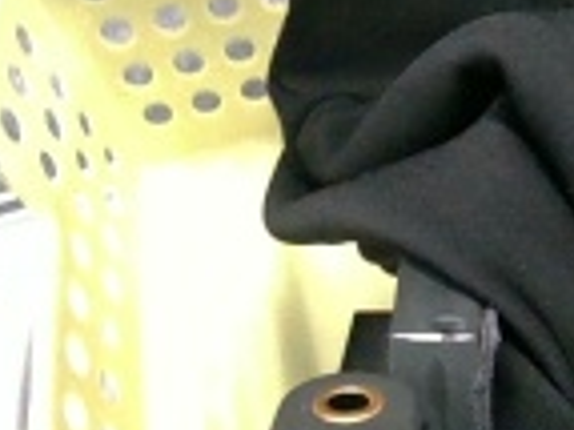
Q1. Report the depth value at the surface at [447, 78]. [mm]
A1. approx. 96 mm

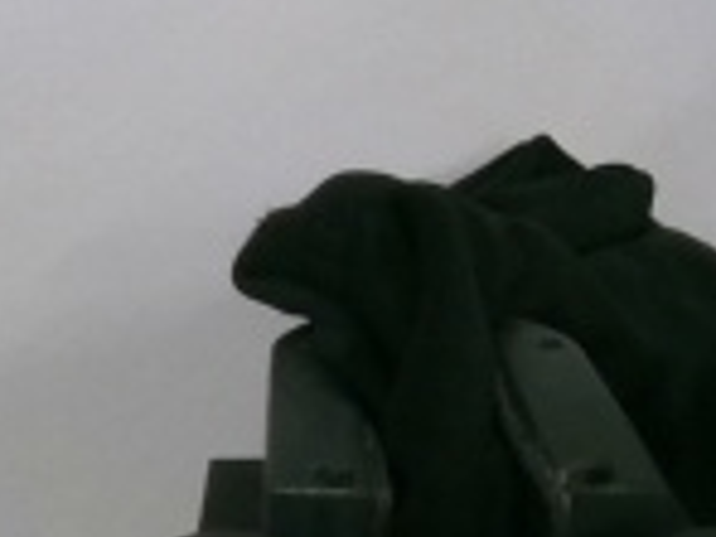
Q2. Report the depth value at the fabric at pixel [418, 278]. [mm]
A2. approx. 120 mm

